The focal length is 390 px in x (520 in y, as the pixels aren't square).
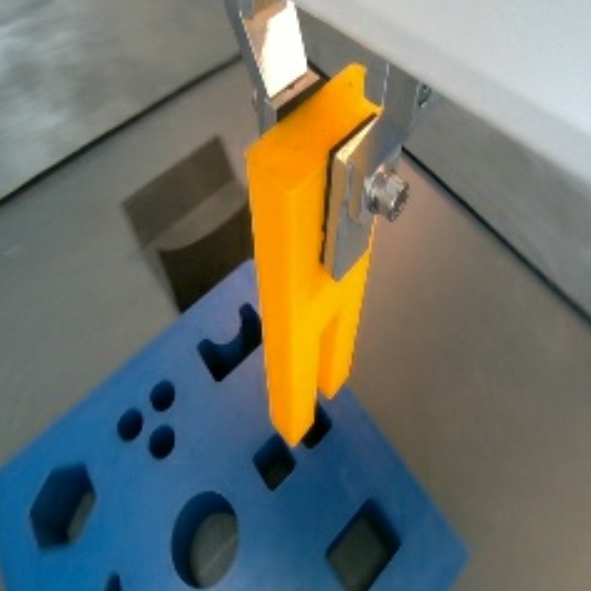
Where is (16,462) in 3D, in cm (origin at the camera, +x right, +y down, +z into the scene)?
(-19.3, 8.7, 26.4)

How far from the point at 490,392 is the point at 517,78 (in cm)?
31.3

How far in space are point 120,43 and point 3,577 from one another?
43.8cm

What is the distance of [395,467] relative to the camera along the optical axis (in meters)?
0.259

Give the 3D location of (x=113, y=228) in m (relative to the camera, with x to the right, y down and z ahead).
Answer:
(-0.197, -0.055, 0.421)

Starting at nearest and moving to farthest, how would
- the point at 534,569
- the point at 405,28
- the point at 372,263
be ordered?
the point at 405,28
the point at 534,569
the point at 372,263

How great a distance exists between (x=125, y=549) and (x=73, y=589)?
0.033 metres

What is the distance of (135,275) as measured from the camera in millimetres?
394

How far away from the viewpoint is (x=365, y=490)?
0.253m

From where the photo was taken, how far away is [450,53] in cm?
6.9

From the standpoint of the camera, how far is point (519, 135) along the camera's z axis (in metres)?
0.067

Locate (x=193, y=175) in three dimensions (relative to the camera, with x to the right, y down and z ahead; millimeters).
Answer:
(-109, -95, 416)

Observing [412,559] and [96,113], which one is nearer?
[412,559]

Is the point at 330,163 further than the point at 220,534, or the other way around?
the point at 220,534

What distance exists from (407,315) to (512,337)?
0.095 meters

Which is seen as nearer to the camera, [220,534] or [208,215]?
[220,534]

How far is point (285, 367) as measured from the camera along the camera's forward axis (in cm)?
17.5

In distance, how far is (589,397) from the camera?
1.081ft

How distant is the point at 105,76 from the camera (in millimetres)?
475

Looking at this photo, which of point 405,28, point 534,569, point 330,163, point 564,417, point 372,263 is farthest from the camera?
point 372,263

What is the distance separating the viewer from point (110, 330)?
366mm

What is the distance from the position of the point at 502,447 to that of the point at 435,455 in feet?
0.182

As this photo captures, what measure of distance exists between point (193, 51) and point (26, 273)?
29.4 centimetres
